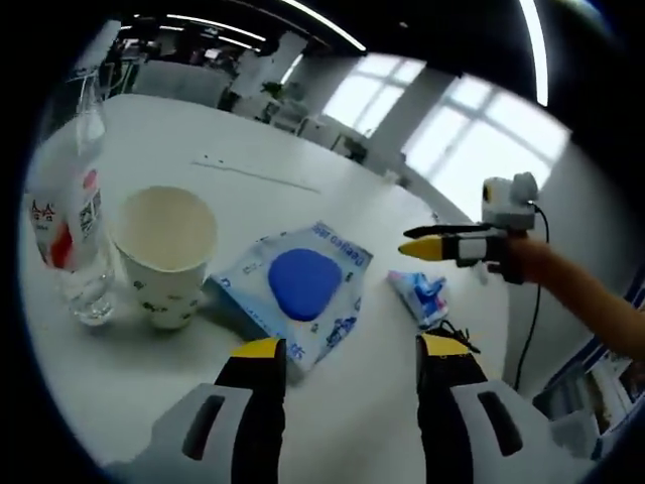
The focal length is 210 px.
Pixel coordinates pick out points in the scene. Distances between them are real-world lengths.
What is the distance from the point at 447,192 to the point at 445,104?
125.6 centimetres

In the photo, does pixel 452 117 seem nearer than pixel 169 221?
No

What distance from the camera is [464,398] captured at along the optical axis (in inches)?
1.94

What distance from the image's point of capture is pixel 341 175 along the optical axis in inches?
28.49

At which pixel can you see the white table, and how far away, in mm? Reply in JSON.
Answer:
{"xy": [332, 425], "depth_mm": 123}

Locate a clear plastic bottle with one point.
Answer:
[76, 226]

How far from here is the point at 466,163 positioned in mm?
2020

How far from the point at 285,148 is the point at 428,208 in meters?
1.27

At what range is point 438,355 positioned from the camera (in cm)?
8.0

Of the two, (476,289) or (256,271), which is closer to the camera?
(256,271)

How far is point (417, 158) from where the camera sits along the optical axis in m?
2.44

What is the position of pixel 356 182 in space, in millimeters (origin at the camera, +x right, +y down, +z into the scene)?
(46, -251, 783)

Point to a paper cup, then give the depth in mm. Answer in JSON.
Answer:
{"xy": [164, 251], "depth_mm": 116}

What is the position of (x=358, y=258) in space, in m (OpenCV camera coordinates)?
(0.020, 0.015, 0.305)

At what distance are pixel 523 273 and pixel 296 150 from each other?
719 millimetres

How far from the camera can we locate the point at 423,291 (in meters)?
0.32

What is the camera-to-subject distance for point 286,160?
531 mm

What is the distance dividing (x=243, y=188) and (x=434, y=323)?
0.39 metres

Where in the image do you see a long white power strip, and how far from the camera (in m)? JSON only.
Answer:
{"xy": [257, 172], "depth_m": 0.377}

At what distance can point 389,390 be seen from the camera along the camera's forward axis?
0.18m

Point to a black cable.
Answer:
(460, 334)

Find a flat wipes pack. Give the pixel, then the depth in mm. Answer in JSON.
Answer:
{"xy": [302, 286], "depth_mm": 211}

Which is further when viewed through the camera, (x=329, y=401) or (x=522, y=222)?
(x=522, y=222)
